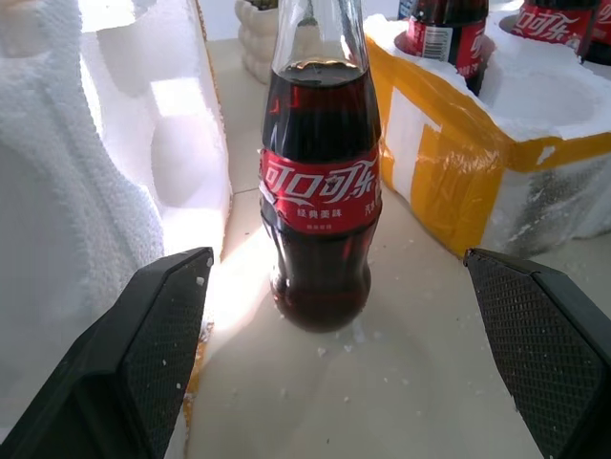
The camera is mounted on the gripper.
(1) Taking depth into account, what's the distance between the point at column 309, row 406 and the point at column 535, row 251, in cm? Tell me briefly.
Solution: Around 18 cm.
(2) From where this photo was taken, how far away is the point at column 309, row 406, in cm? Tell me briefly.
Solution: Estimated at 19 cm.
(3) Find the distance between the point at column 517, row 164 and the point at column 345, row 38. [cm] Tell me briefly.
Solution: roughly 11 cm
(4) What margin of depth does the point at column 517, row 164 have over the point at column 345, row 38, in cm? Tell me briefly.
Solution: Depth difference is 4 cm.
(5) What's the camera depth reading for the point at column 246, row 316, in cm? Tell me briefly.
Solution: That's 23 cm.
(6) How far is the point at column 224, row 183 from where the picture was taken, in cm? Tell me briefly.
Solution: 26 cm, roughly.
